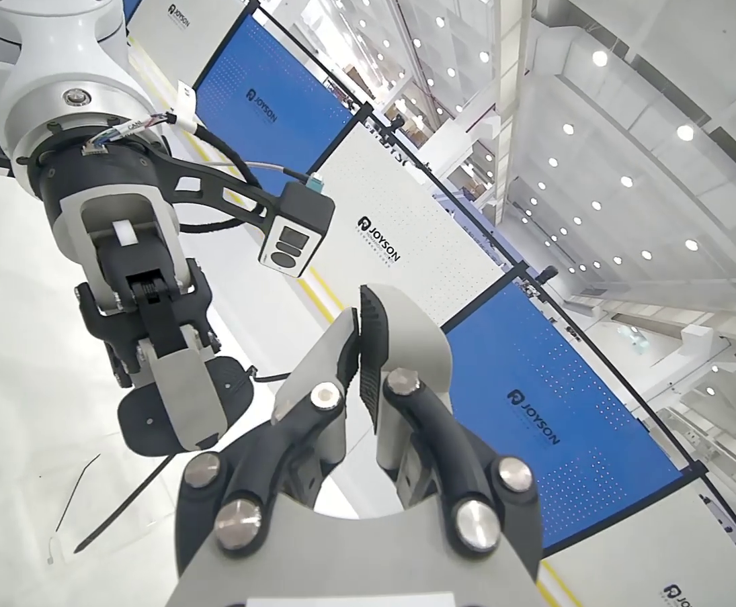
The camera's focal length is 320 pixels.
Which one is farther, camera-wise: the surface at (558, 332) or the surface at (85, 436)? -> surface at (558, 332)
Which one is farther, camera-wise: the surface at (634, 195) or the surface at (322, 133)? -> surface at (634, 195)
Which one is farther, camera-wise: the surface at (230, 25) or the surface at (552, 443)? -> surface at (552, 443)
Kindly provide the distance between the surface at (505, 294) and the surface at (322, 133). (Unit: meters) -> 1.06
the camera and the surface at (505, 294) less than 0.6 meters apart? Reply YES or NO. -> NO
